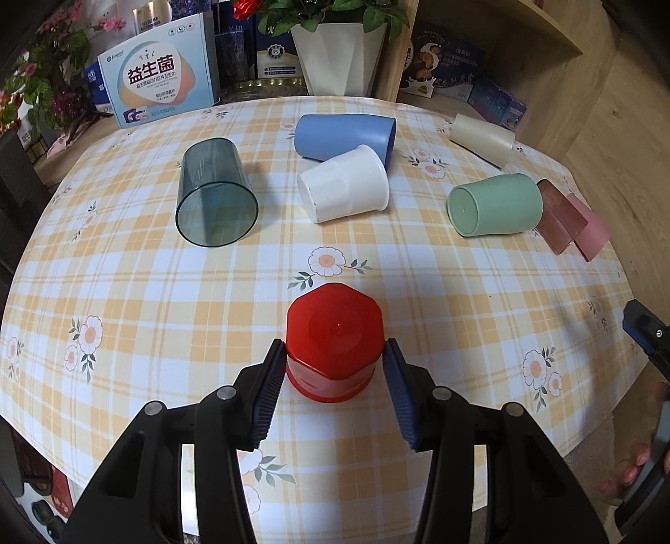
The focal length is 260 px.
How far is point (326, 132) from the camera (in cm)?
24.0
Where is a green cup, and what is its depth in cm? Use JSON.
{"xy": [498, 204], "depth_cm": 21.1}
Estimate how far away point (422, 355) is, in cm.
18.4
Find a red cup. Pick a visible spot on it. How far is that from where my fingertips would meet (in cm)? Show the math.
Where the fingertips would meet: pixel (332, 345), depth ~ 13.1 cm
Red cup: pixel (333, 324), depth ~ 11.6 cm
Forward = object depth - fingertip depth = 11.6 - 13.1 = -1.5 cm
Right of the fingertips ~ 0.0 cm
Down from the fingertips ~ -1.4 cm
Straight-line distance = sqrt(forward**2 + right**2 + down**2) = sqrt((-1.5)**2 + 0.0**2 + (-1.4)**2) = 2.1 cm
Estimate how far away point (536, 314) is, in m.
0.21
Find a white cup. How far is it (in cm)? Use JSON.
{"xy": [350, 184], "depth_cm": 20.0}
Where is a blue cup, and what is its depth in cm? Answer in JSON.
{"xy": [322, 137], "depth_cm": 24.3}
